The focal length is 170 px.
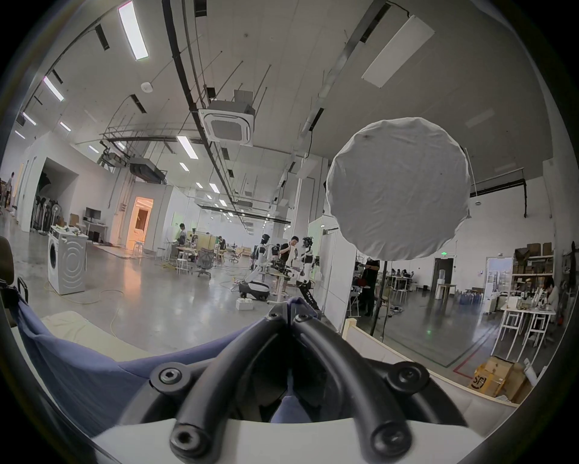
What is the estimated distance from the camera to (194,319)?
2109mm

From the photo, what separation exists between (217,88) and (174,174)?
4.479m

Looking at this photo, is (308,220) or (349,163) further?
(308,220)

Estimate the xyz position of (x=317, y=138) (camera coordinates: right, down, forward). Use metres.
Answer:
(0.970, -3.261, 5.334)

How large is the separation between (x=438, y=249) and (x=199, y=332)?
259.7 centimetres

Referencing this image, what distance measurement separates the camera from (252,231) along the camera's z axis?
282.54 inches

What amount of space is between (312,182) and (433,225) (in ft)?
19.561

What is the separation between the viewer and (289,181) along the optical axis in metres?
7.294

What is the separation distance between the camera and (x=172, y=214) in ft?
19.988

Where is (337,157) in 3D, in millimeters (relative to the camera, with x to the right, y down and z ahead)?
(239, -368, 777)

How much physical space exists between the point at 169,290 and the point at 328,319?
10.998ft

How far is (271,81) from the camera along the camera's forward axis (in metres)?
3.241

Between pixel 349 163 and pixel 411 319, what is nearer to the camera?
pixel 349 163

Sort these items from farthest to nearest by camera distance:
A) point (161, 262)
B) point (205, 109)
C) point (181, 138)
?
point (161, 262)
point (181, 138)
point (205, 109)

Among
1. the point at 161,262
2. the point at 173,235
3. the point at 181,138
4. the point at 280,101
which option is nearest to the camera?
the point at 181,138

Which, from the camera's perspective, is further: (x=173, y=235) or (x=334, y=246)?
(x=173, y=235)

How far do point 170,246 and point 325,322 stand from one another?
611.4 cm

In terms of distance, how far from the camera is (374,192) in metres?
0.789

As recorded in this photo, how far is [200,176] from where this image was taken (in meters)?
6.918

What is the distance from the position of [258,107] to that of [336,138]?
9.050 feet

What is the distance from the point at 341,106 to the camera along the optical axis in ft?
12.265

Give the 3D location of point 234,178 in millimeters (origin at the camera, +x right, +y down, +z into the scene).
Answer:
(-2685, -2609, 7730)

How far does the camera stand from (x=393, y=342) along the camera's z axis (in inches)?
88.76
